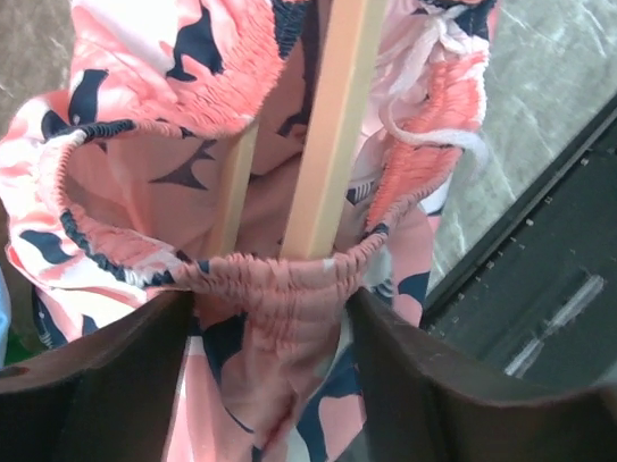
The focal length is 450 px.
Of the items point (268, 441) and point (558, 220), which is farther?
point (558, 220)

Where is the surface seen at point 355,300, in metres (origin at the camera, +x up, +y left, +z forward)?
(-0.021, -0.014, 0.136)

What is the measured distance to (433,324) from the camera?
330 mm

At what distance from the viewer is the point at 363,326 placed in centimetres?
12.3

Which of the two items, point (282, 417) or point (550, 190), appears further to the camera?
point (550, 190)

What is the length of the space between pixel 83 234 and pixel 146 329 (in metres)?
0.044

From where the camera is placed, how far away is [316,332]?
130 mm

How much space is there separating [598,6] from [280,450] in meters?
0.366

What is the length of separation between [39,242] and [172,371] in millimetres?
67

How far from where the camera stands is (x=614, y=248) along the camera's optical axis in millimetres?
326

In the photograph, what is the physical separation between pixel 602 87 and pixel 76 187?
0.353 m

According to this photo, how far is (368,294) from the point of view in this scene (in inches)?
5.22

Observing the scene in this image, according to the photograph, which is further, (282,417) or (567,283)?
(567,283)

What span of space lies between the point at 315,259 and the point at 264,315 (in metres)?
0.021

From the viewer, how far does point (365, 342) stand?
0.120 meters

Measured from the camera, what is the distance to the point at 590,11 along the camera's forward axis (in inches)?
12.88

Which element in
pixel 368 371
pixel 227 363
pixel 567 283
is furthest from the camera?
pixel 567 283

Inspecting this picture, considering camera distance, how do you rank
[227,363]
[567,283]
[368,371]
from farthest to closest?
[567,283] > [227,363] > [368,371]

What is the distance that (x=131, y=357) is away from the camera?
0.090 metres

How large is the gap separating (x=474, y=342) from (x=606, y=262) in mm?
109

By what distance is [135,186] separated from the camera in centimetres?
15.3

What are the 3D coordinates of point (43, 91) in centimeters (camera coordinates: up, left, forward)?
(10.6, 20.1, 32.8)

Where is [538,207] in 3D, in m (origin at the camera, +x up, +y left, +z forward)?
(0.017, -0.166, 0.328)
